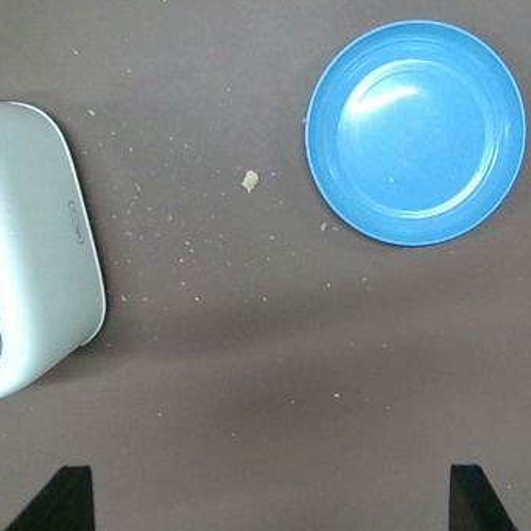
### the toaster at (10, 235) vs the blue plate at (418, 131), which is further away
Of the toaster at (10, 235) and the blue plate at (418, 131), the more remote from the camera is the blue plate.

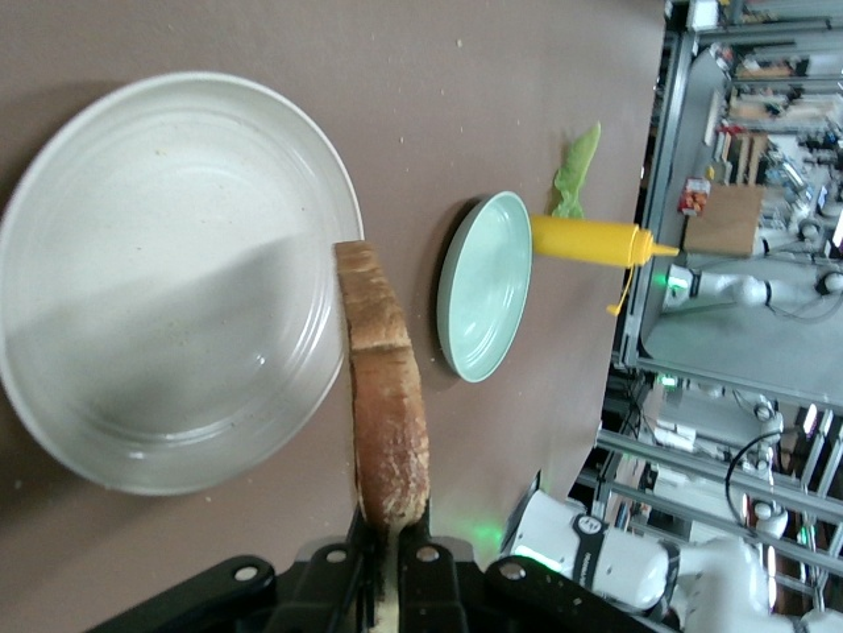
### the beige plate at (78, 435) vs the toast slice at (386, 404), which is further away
Of the beige plate at (78, 435) and the toast slice at (386, 404), the more remote from the camera is the beige plate.

